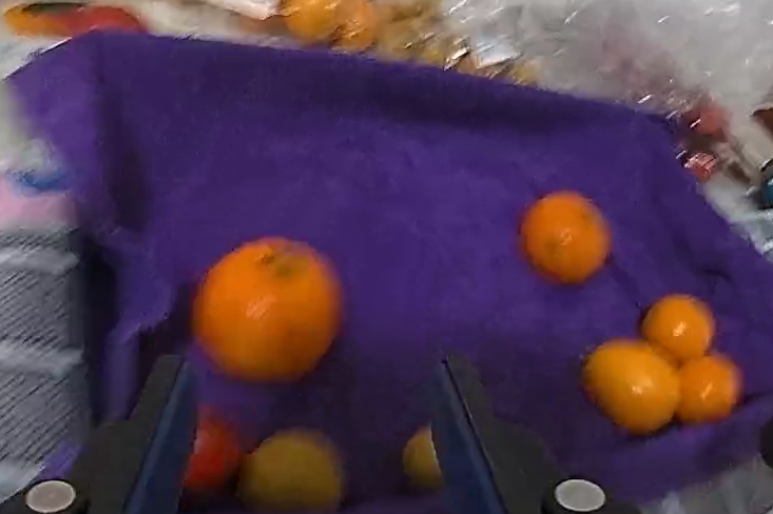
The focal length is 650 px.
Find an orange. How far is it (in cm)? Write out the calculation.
Position in the image: (269, 305)
Endpoints: (193, 309), (341, 309)
Apparent span = 341 - 193 = 148 px
Physical span ≈ 4.4 cm
Depth = focal length · physical span / apparent span = 650 · 4.4 / 148 = 19.3 cm
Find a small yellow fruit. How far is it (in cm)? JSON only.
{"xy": [292, 472], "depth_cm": 16.0}
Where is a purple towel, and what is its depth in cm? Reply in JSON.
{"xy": [193, 149], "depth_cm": 26.2}
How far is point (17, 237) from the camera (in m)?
0.209
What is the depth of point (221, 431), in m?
0.166
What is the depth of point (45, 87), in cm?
22.5
